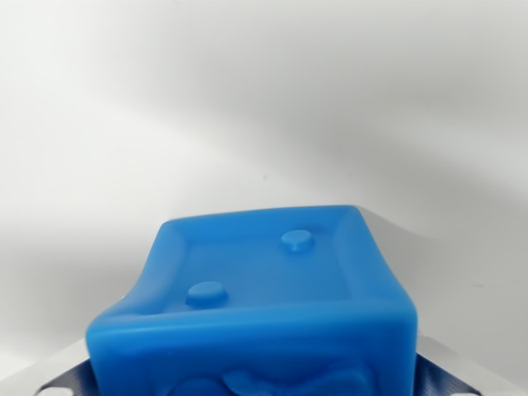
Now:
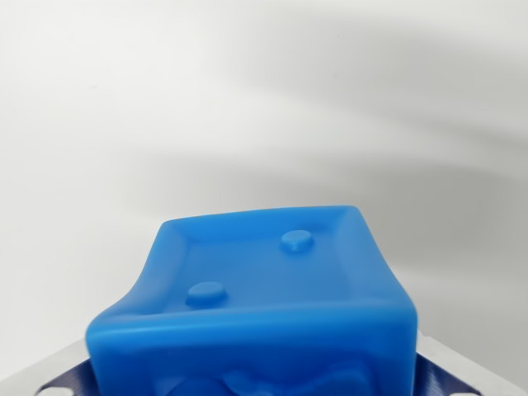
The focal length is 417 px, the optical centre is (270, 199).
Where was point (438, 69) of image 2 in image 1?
out of view
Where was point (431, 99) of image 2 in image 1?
out of view
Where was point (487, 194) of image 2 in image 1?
out of view
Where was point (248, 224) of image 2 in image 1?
moved
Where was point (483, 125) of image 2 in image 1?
out of view
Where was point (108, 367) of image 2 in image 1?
on the gripper
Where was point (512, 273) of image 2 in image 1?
out of view
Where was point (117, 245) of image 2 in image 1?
out of view
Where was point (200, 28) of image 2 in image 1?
out of view
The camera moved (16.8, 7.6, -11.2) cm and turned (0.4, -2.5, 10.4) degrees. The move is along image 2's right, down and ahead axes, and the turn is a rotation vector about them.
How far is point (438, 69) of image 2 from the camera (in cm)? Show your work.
In image 1: out of view, so can't triangulate
Estimated depth ≈ 22.6 cm
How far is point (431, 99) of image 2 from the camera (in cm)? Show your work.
In image 1: out of view, so can't triangulate
Estimated depth ≈ 23.1 cm
